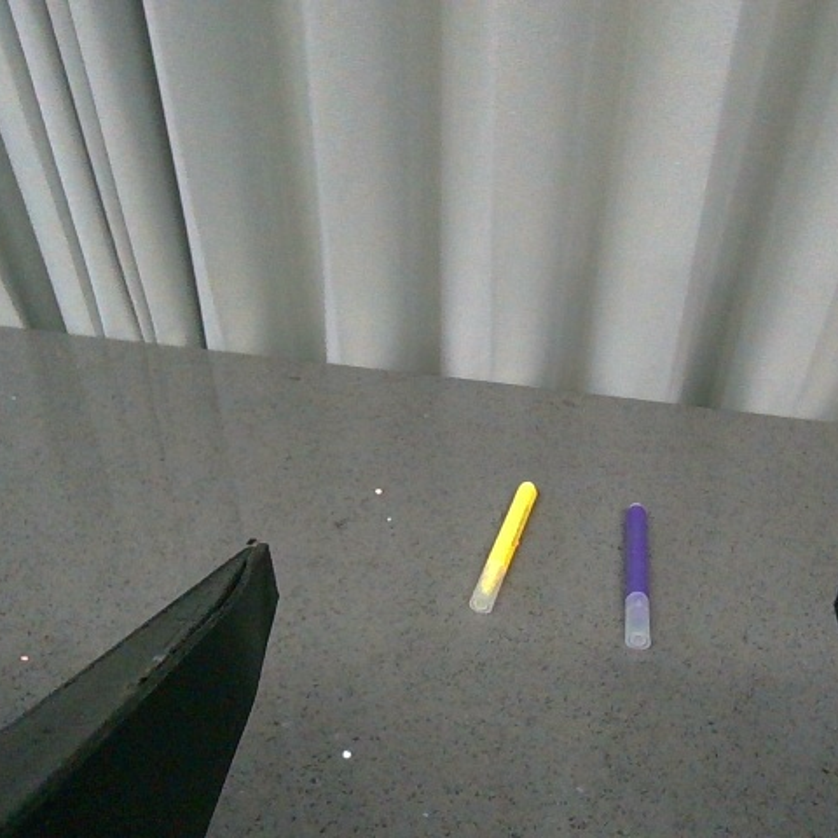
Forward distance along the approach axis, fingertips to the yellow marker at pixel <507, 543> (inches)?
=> 12.2 inches
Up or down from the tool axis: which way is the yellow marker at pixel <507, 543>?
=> down
